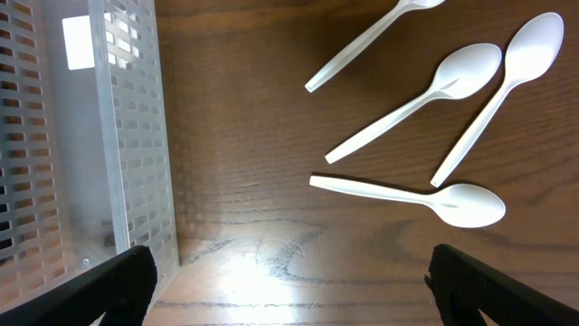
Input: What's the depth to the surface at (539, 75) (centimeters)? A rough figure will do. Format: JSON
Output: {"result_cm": 24}
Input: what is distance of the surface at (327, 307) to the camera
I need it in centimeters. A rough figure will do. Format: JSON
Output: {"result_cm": 27}
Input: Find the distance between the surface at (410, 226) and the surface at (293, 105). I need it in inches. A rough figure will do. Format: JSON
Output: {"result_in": 6}
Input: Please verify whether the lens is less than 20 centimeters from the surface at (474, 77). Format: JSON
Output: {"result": false}
